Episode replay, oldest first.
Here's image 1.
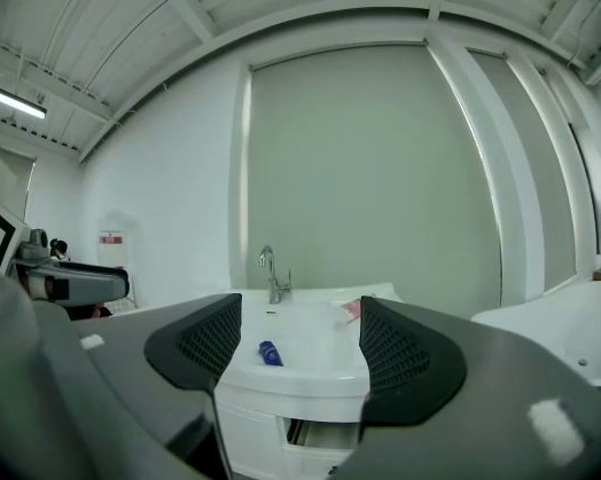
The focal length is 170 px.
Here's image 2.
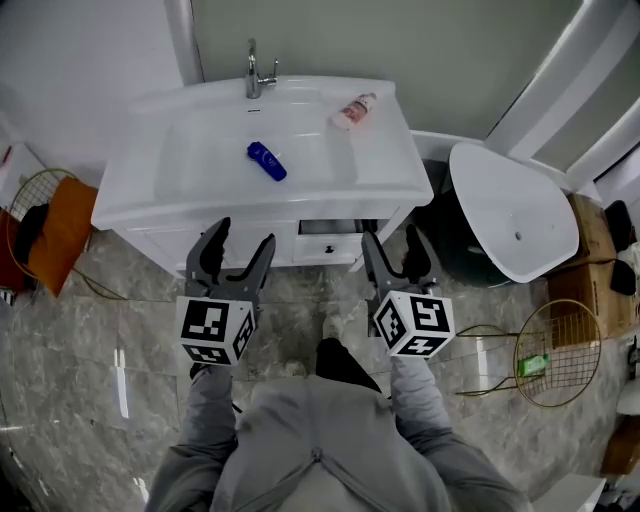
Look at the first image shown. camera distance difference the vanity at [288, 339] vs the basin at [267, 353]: 11.6 cm
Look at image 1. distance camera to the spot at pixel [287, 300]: 75.9 cm
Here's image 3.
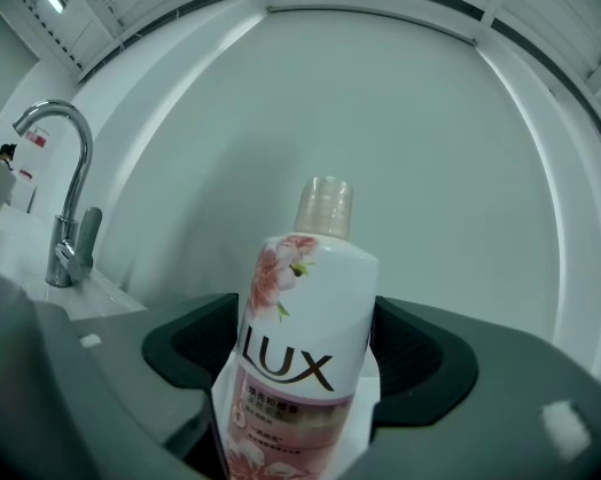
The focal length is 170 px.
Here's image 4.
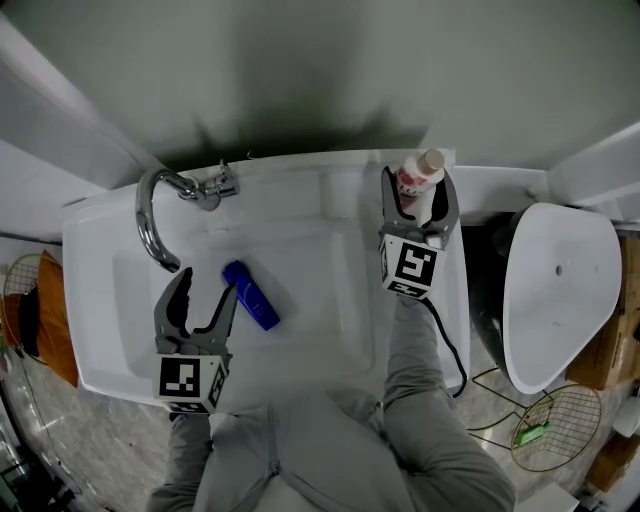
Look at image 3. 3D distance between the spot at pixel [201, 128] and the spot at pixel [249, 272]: 41.7 cm
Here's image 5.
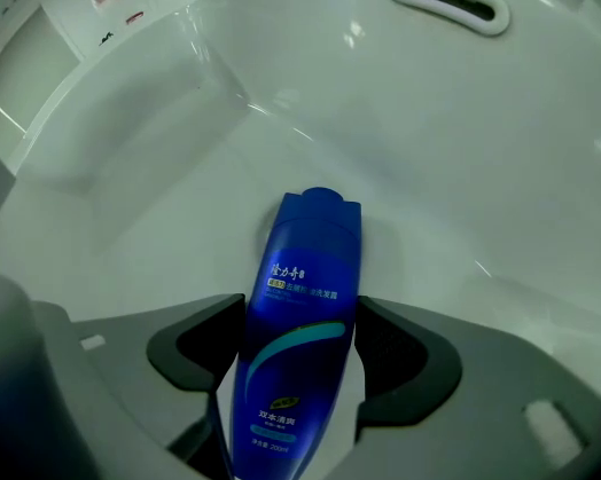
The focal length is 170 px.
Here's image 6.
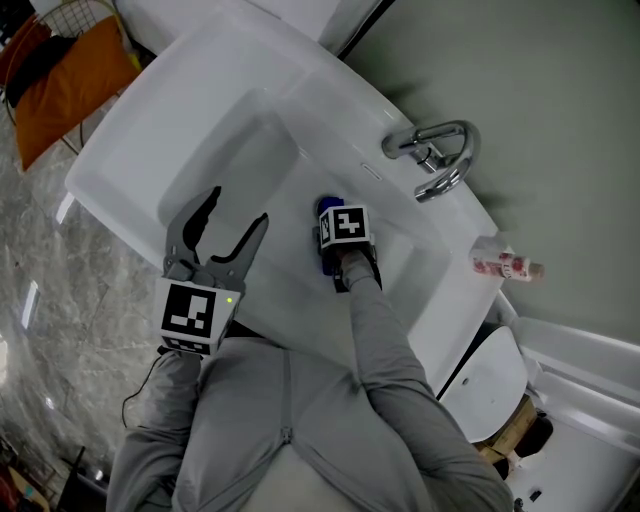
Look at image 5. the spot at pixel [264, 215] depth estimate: 13.1 cm
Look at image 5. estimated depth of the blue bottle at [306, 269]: 10.2 cm
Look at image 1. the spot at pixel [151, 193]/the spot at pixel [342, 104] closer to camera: the spot at pixel [342, 104]
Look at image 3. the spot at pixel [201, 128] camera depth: 38.6 cm
